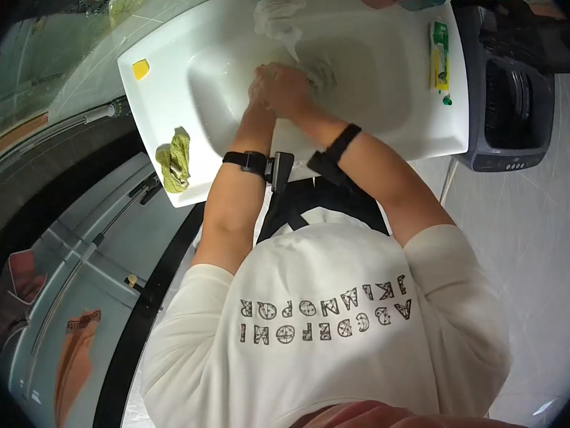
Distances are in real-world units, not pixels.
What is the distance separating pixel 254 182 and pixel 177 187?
26.3 centimetres

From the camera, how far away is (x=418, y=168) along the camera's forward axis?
1.325 metres

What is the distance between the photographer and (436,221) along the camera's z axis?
23.8 cm

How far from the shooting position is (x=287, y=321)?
0.208m

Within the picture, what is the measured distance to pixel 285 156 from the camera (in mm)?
368

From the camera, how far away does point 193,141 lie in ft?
1.596

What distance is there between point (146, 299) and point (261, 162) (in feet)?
2.147

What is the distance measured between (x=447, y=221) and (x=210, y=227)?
0.344m

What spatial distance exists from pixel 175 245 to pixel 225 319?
840 mm

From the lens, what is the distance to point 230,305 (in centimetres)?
21.2

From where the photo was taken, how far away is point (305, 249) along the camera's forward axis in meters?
0.290

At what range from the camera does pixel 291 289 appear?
0.237m

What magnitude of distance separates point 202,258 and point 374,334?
0.794ft

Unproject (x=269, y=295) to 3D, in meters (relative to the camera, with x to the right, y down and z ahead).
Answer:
(-0.018, 0.091, 0.232)

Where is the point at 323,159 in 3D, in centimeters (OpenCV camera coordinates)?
(7.0, -9.9, 38.6)

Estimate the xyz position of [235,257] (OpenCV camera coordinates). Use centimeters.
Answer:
(-7.0, 6.1, 29.9)

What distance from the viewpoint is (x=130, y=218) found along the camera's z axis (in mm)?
962
